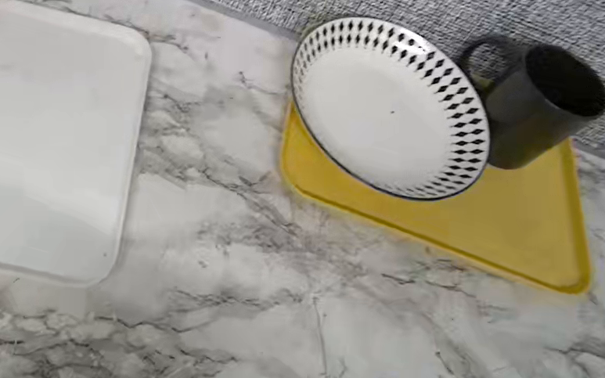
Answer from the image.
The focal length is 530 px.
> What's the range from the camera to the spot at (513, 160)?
655 mm
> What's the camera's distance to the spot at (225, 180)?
526 mm
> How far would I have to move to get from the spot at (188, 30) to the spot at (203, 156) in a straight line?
158 mm
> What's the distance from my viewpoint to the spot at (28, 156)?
446 mm
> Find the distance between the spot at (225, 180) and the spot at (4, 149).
218 mm
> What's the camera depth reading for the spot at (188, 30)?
591 mm
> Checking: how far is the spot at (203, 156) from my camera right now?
526 mm
